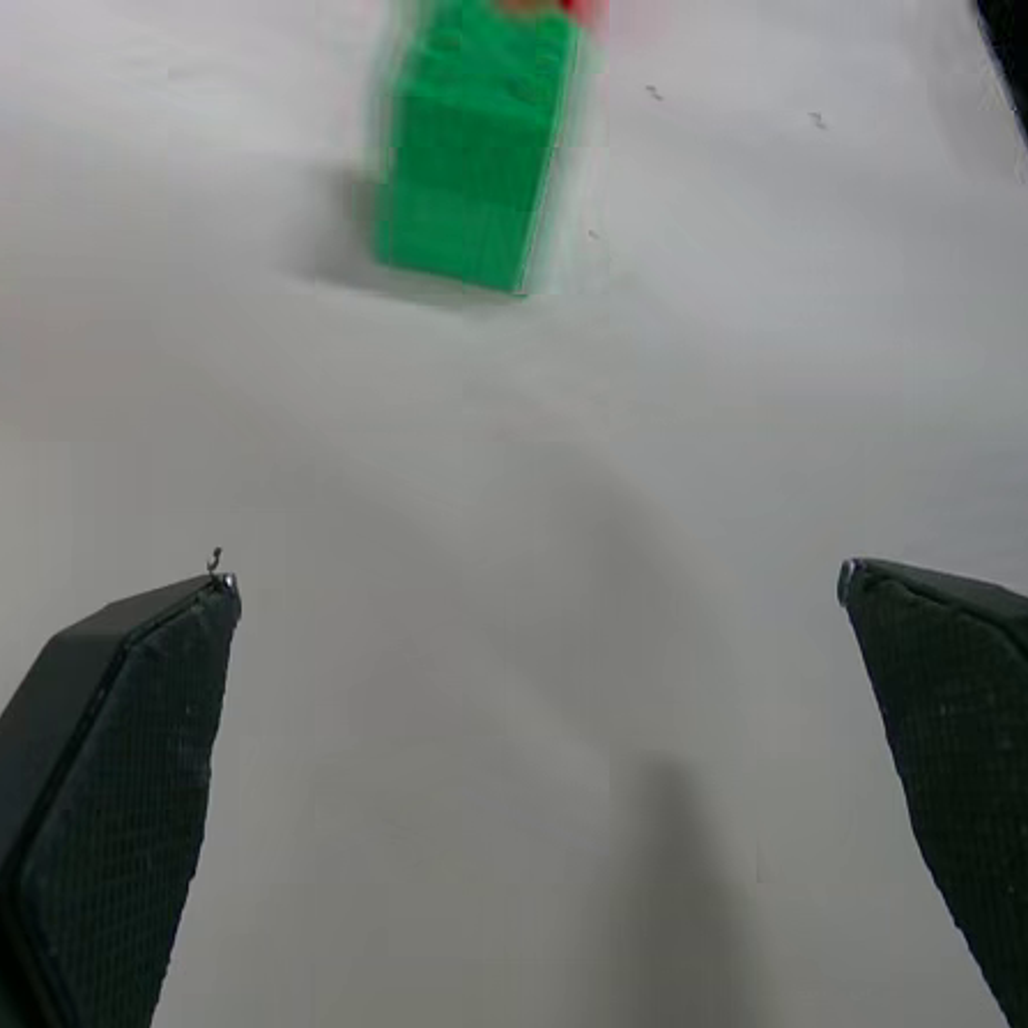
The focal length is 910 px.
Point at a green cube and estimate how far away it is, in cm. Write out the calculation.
Location: (477, 139)
Edge pixels: (385, 115), (556, 150)
Size in pixels = sqrt((556 - 385)**2 + (150 - 115)**2) = 175 px
True size ~ 3.3 cm
Depth = focal length * true size / size in pixels = 910 * 3.3 / 175 = 17.2 cm
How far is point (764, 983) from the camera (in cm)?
11.5
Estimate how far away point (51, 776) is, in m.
0.062
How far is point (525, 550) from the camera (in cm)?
15.3
